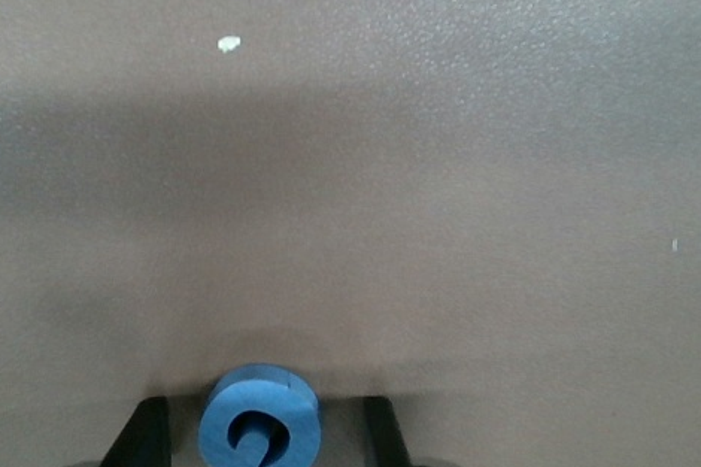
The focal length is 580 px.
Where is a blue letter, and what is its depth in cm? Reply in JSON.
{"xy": [257, 427], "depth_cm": 14.7}
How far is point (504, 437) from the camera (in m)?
0.155
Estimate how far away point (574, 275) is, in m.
0.145
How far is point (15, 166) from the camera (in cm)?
13.9
